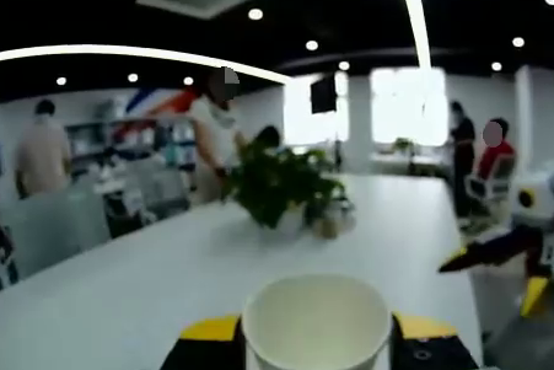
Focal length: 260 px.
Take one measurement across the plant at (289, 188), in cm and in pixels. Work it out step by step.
Actual size ≈ 40.1 cm
Opposite edges: (225, 181), (344, 195)
Size in the image = √((344 - 225)² + (195 - 181)²) = 120 px
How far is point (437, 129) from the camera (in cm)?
456.9
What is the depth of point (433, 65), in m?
4.309
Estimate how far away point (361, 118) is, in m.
5.102
